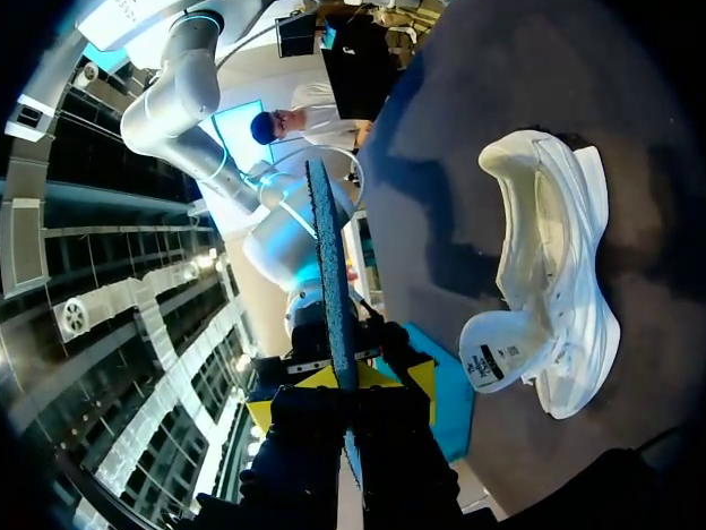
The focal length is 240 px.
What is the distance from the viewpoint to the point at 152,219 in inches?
153.31

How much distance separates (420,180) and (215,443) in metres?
6.239

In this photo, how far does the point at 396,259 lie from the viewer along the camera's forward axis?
0.764 metres

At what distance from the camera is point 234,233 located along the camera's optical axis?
2.151 meters

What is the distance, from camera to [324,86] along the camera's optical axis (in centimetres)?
114.1

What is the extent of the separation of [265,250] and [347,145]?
1.315 m

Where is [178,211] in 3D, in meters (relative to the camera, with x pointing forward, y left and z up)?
(4.581, 4.237, 1.337)

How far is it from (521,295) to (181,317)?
5.959 metres

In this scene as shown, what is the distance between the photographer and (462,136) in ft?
1.002

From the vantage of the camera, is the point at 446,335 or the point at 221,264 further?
the point at 221,264

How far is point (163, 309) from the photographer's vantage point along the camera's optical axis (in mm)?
3792

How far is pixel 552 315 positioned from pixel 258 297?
2.534 meters

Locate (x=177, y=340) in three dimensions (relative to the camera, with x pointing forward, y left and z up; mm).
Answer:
(4026, 3867, -1632)

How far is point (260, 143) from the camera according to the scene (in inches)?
45.58

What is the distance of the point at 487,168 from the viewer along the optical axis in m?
0.151

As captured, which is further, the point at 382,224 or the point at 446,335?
the point at 382,224

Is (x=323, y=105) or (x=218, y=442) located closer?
(x=323, y=105)
